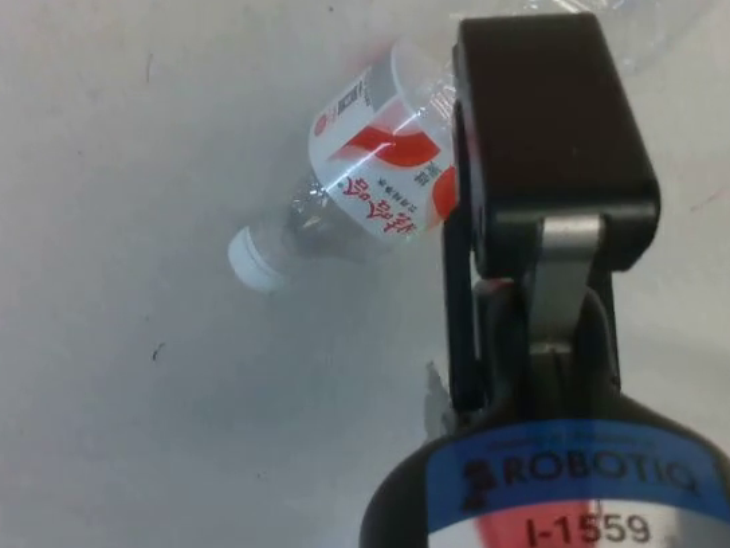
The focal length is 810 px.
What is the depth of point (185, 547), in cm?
59.1
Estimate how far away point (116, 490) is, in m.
0.545
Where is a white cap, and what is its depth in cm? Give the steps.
Pixel: (252, 269)
Opposite edges: (233, 239), (271, 291)
Size in the image = sqrt((271 - 233)**2 + (291 - 239)**2) = 64 px
True size ~ 2.9 cm
Distance from the camera = focal length * true size / size in the image = 810 * 2.9 / 64 = 36.7 cm
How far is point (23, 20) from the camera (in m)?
0.332
